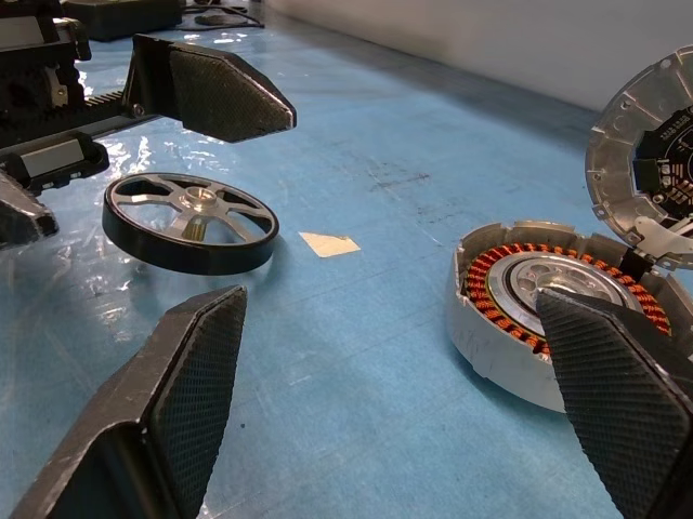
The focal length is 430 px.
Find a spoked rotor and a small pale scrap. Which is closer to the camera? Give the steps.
Spoked rotor: at (190, 221), depth ≈ 19.4 cm
Small pale scrap: at (328, 243), depth ≈ 23.6 cm
Depths: 19.4 < 23.6
Closer: spoked rotor
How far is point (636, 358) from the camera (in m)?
0.069
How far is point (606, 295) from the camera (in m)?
0.170
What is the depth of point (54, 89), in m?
0.148
